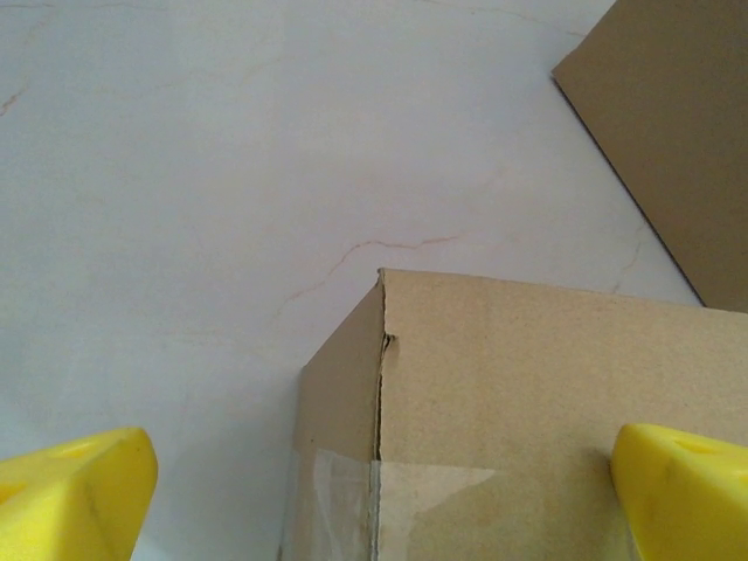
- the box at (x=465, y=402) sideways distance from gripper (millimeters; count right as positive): 17
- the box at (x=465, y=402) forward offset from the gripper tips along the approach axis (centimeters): 0.6
